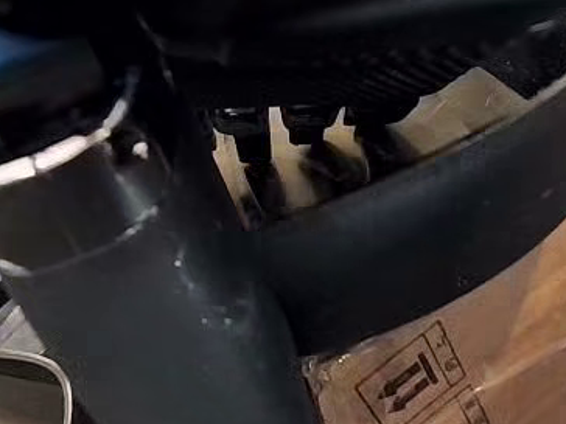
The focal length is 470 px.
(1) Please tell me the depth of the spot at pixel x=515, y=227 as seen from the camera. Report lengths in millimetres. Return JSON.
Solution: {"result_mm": 88}
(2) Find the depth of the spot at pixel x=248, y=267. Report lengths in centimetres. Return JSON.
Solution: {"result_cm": 6.4}
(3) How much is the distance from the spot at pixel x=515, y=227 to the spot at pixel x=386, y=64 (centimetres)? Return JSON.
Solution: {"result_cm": 4.3}
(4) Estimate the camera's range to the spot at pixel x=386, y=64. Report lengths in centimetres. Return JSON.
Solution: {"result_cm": 6.5}
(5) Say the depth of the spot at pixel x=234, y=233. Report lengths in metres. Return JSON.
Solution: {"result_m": 0.063}
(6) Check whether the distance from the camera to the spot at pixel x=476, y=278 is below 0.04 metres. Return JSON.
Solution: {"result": false}
